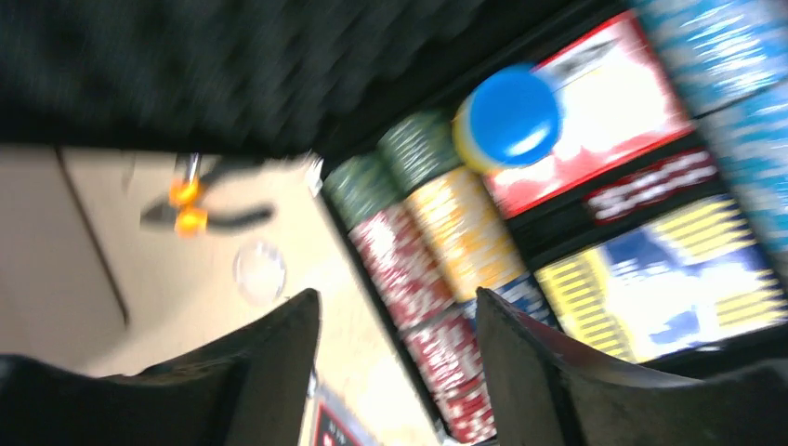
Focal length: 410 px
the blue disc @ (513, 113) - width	4 centimeters
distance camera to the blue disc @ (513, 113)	20 centimeters
